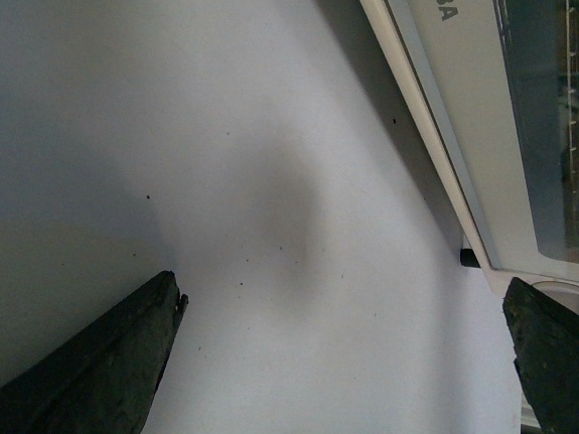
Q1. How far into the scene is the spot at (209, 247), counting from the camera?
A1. 4.5in

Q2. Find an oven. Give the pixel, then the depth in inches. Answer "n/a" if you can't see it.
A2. (460, 117), 7.2in

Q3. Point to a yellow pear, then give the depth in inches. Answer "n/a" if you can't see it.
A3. n/a

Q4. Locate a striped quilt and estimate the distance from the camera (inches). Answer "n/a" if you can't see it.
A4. n/a

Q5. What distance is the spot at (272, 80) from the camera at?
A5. 5.5in

